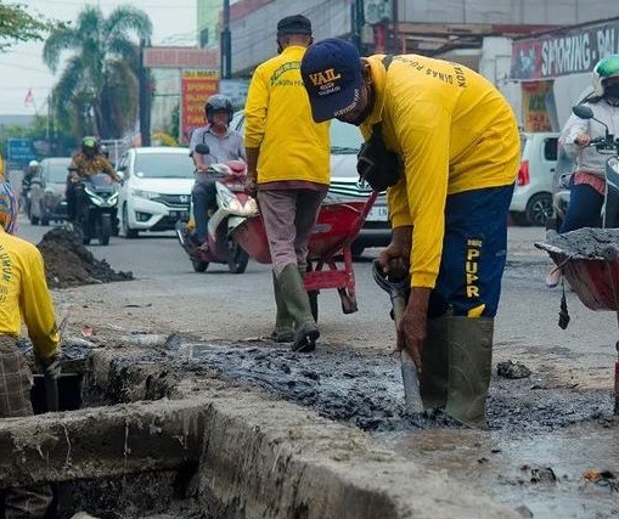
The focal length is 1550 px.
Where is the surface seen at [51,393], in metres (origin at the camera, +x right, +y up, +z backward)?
(-1.15, -0.60, -6.89)

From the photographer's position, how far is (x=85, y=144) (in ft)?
79.5

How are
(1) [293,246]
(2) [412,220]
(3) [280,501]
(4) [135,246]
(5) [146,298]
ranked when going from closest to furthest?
(3) [280,501] < (2) [412,220] < (1) [293,246] < (5) [146,298] < (4) [135,246]

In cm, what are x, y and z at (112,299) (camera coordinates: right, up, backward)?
(-171, -35, -1340)

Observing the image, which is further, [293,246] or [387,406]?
[293,246]

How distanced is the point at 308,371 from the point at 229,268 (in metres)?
9.38

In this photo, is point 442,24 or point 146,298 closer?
point 146,298

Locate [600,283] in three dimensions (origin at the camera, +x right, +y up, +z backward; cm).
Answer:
(116, -10, -624)

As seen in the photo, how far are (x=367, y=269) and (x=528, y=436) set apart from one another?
1011 centimetres

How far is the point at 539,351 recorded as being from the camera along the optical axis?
9.00 metres

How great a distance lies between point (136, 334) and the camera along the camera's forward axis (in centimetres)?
964

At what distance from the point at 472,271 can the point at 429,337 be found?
39 cm

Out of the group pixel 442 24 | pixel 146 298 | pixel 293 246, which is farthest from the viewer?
pixel 442 24

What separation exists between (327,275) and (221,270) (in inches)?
275

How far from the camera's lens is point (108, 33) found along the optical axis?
231ft

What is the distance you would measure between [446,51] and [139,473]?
34275 mm

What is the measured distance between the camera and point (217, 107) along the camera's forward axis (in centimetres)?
1406

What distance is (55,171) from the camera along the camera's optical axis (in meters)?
39.2

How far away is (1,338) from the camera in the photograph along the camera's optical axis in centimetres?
599

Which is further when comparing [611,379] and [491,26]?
[491,26]

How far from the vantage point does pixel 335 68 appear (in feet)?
19.4

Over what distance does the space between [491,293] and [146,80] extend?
67573 mm

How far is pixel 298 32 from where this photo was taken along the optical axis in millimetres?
9654
